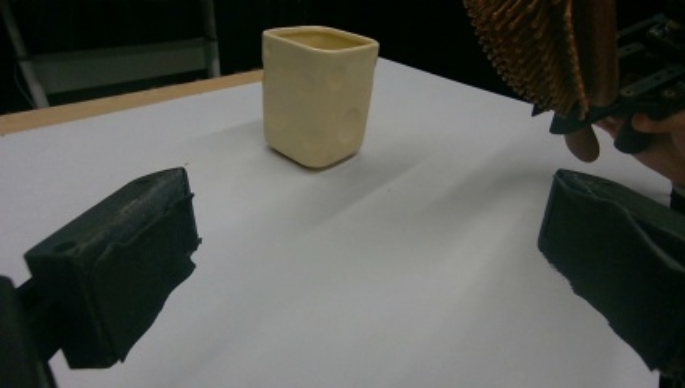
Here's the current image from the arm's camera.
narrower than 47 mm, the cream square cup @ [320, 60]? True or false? false
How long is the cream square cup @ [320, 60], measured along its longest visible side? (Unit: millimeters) I make the cream square cup @ [320, 60] about 138 mm.
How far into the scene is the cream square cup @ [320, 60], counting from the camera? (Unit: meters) Depth: 0.269 m.
